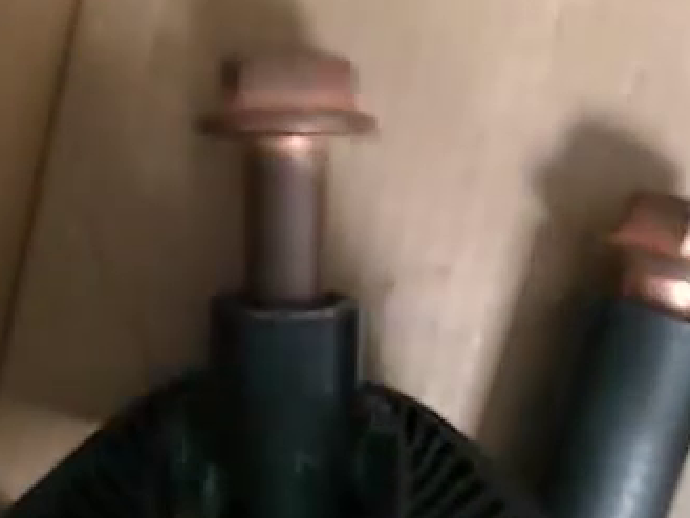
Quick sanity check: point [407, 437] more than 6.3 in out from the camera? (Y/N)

N.

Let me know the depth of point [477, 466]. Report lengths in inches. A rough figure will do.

About 4 in.

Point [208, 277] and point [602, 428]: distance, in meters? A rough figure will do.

About 0.05 m.

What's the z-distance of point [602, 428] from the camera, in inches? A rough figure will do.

About 4 in.

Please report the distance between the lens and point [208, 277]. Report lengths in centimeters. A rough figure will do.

About 12 cm.

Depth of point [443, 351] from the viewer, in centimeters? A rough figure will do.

About 12 cm.

